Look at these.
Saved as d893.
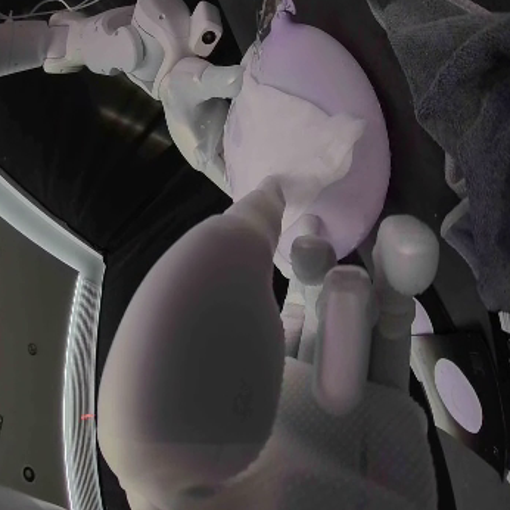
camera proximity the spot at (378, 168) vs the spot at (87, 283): the spot at (378, 168)
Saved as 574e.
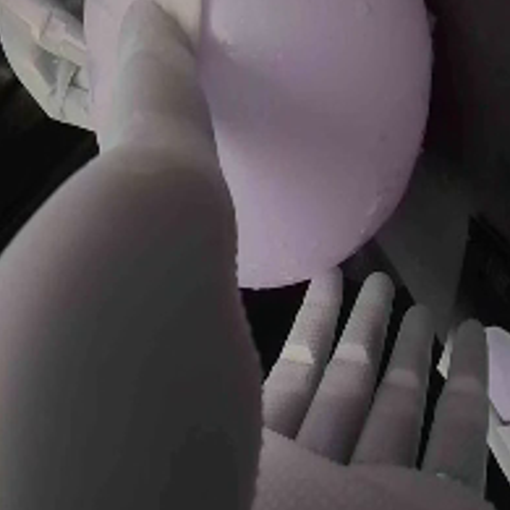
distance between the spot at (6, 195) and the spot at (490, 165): 138 centimeters
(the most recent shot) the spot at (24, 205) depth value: 113 centimeters
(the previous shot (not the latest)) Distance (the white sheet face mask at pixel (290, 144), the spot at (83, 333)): 171 centimeters
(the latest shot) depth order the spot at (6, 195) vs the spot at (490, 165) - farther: the spot at (6, 195)
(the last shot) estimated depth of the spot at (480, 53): 13 centimeters
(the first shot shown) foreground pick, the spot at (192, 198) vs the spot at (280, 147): the spot at (280, 147)
